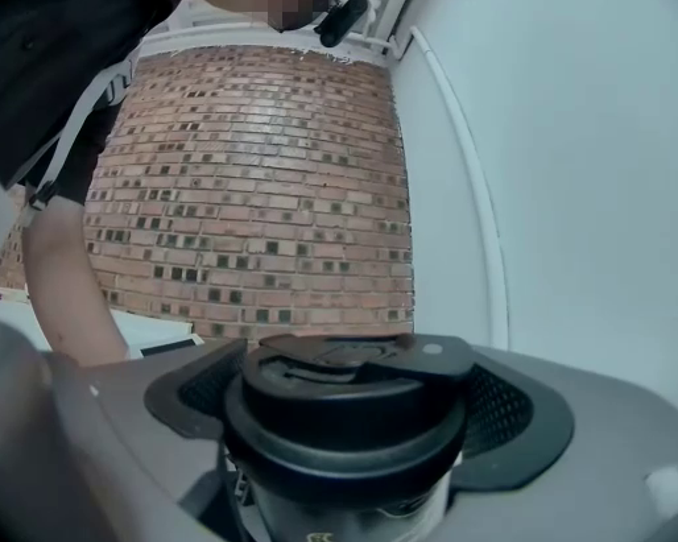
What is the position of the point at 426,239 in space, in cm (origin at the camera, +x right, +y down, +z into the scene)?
(33.8, -11.8, 72.1)

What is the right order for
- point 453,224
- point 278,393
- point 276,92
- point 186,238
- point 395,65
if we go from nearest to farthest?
point 278,393 < point 453,224 < point 186,238 < point 276,92 < point 395,65

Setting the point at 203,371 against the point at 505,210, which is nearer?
the point at 203,371

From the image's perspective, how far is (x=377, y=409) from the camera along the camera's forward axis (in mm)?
68

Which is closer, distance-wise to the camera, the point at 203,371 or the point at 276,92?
the point at 203,371

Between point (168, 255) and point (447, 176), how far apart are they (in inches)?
41.49

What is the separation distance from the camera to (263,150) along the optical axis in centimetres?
72.8

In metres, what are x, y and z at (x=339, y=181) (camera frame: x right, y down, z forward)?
(0.001, -0.376, 0.785)

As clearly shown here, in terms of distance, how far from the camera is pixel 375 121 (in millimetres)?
864

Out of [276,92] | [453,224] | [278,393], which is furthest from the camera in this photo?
[276,92]

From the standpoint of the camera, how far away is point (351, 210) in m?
0.78

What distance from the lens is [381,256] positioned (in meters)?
0.79

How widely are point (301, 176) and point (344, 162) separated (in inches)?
8.15

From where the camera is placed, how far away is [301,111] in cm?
78.4

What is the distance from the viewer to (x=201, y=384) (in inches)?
2.76

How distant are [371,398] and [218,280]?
0.73m

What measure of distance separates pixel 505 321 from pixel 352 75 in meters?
1.43

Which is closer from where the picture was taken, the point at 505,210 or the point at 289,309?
the point at 505,210

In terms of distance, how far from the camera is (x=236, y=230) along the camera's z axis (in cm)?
68.3

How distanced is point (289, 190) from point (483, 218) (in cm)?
67.4

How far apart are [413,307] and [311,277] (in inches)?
17.05

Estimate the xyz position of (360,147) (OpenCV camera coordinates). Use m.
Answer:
(0.100, -0.581, 0.827)

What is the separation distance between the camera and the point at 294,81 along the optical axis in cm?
79.7
